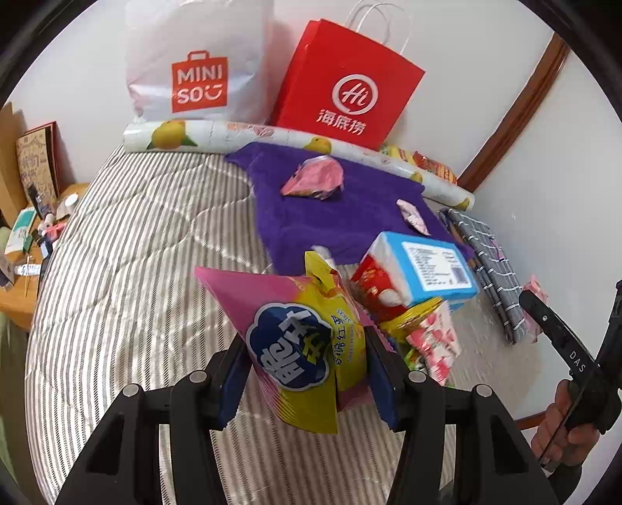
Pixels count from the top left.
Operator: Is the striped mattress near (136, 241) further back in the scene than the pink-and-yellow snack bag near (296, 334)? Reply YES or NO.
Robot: YES
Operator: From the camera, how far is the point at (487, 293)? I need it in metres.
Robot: 0.381 m
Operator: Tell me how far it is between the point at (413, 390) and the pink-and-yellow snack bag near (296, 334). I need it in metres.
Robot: 0.048 m
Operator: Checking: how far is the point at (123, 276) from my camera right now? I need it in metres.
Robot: 0.177 m
